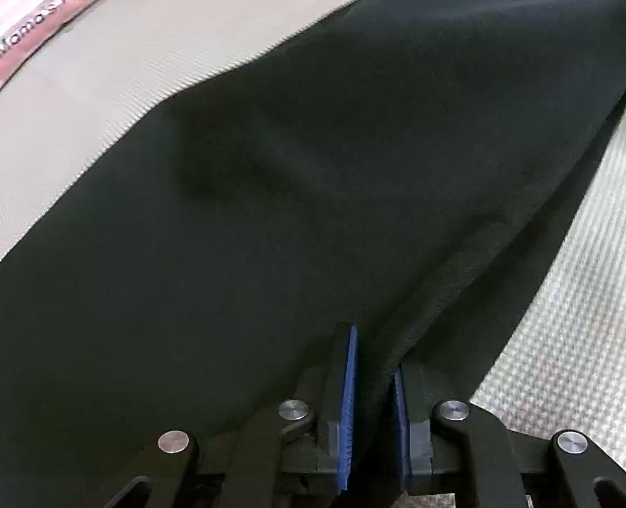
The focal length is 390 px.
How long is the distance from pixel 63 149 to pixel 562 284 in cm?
28.6

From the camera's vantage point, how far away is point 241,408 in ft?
0.392

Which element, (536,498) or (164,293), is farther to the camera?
(164,293)

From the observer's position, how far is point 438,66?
16.7 cm

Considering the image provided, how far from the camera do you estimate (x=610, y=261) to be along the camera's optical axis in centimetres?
12.0

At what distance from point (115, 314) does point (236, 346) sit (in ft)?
0.190

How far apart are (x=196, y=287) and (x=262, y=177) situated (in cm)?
5.2

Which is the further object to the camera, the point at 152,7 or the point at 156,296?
the point at 152,7

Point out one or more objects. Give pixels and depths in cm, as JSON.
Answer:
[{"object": "bed", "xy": [606, 299], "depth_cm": 11.4}]

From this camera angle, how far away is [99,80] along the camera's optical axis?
9.59 inches

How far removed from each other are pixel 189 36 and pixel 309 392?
0.858ft

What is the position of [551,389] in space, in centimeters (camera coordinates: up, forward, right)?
(-4.7, 10.5, 7.7)

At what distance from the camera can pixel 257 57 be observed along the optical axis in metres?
0.196

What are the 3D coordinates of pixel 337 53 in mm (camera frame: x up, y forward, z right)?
(102, 180, 10)

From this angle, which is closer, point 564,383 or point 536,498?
point 536,498

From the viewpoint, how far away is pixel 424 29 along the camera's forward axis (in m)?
0.179

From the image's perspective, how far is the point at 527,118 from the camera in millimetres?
149

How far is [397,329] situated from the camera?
0.398ft
